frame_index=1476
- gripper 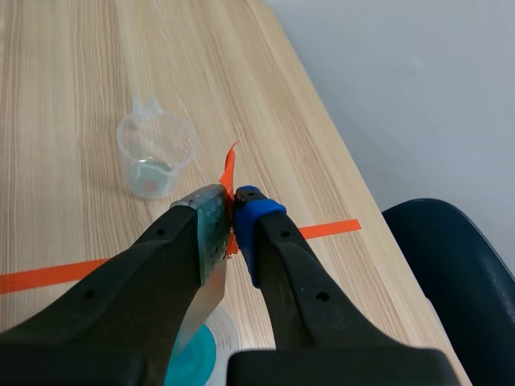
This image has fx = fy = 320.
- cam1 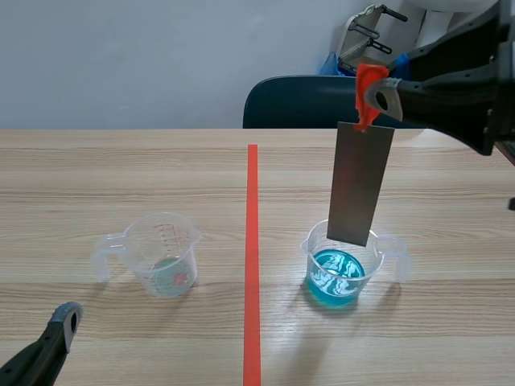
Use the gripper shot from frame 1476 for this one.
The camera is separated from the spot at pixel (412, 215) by 22.6 inches.
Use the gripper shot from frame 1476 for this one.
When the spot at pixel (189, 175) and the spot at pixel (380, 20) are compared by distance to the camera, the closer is the spot at pixel (189, 175).
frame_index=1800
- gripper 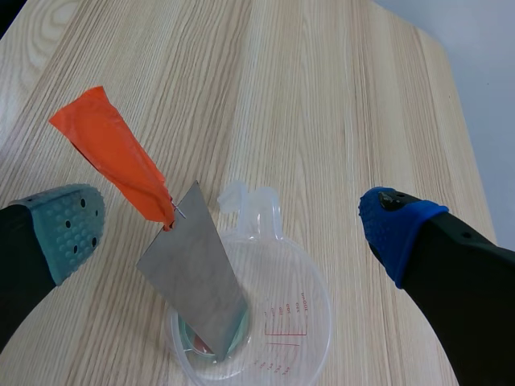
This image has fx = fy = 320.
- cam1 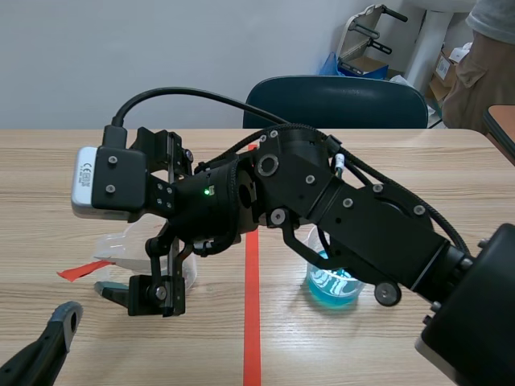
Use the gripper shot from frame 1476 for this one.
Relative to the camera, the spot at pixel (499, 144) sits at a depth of 36.7 inches.
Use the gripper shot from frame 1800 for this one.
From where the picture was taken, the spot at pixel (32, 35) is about 10.6 inches away.
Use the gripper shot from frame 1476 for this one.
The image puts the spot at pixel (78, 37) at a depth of 20.8 inches.
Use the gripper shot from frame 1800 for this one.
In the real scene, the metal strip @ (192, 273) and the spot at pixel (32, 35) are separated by 10.5 inches, point to point.
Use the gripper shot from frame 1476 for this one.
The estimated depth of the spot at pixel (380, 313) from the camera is 18.3 inches.
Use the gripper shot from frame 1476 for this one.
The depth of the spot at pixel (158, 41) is 23.6 inches.
